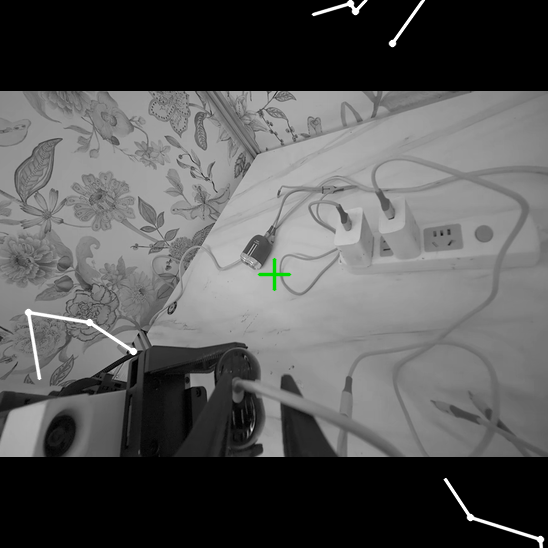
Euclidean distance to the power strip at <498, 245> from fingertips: 11.3 inches.
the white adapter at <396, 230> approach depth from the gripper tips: 6.4 inches.
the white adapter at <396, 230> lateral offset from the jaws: 6.0 inches to the right.
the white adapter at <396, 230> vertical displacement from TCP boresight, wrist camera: 0.8 inches up.
